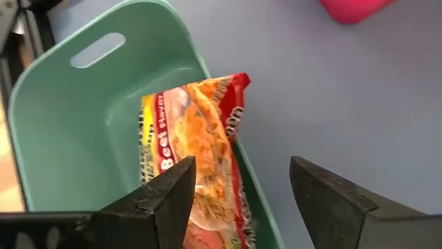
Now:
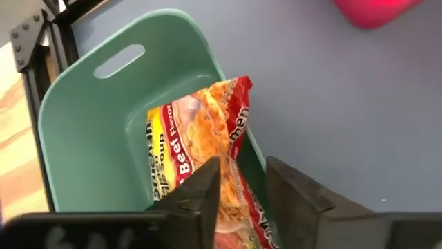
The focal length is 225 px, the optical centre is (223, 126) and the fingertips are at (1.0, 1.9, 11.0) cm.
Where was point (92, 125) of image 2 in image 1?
[70, 116]
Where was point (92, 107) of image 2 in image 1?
[70, 97]
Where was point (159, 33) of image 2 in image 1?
[140, 21]
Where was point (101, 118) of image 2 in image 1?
[80, 109]
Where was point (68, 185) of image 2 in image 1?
[43, 179]
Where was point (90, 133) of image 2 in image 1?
[68, 125]
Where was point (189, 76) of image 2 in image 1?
[173, 67]
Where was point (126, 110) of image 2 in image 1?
[107, 100]
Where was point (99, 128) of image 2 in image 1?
[78, 120]
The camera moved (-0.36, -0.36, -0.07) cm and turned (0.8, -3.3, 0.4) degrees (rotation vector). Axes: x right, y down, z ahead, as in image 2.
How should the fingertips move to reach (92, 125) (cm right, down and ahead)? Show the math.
In image 1: (70, 116)
Lens distortion: small
With the camera's turn undone = (70, 116) rotated by (-0.8, 3.3, -0.4) degrees = (88, 120)
Disparity in y = 120 − 125 = -5 px, too small to triangulate
Estimated depth ≈ 20.3 cm
Right of the camera = (x − centre x) × depth ÷ focal length = (92 − 223) × 20.3 ÷ 225 = -11.8 cm
Down from the camera = (y − centre y) × depth ÷ focal length = (125 − 126) × 20.3 ÷ 225 = -0.1 cm
Offset = (right, down, depth) − fingertips = (-11.8, -0.1, 20.3) − (1.0, 1.9, 11.0) = (-12.8, -2.0, 9.3) cm
If I closed now, would that point be between the fingertips? no
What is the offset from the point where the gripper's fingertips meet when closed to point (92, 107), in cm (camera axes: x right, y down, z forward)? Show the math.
In image 1: (70, 97)
Lens distortion: small
With the camera's turn undone = (70, 97) rotated by (-0.8, 3.3, -0.4) degrees = (88, 102)
Disparity in y = 102 − 107 = -5 px, too small to triangulate
Estimated depth ≈ 20.0 cm
Right of the camera = (x − centre x) × depth ÷ focal length = (92 − 223) × 20.0 ÷ 225 = -11.6 cm
Down from the camera = (y − centre y) × depth ÷ focal length = (107 − 126) × 20.0 ÷ 225 = -1.7 cm
Offset = (right, down, depth) − fingertips = (-11.6, -1.7, 20.0) − (1.0, 1.9, 11.0) = (-12.6, -3.6, 9.0) cm
If I closed now, would that point be between the fingertips? no
